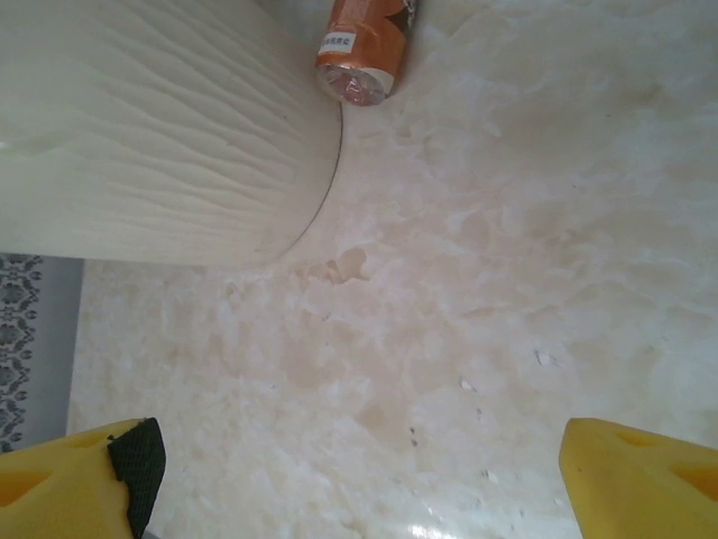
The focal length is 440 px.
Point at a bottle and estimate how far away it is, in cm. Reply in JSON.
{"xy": [362, 47], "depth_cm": 29.1}
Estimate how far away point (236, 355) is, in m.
0.420
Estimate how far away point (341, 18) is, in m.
0.298
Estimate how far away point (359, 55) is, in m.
0.291
